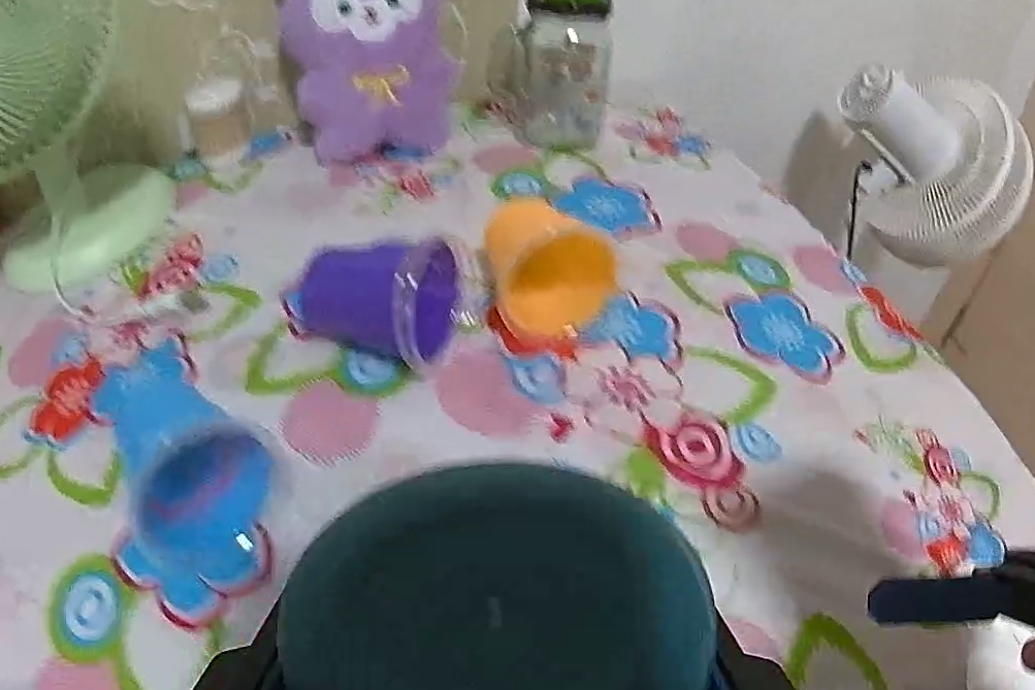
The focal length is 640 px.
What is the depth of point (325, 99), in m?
0.461
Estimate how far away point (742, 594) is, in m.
0.269
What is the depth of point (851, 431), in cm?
33.0
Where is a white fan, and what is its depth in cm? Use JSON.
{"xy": [951, 141], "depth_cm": 57.9}
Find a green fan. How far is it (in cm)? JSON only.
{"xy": [23, 43], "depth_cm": 24.5}
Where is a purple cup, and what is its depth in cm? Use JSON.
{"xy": [390, 299], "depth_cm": 30.3}
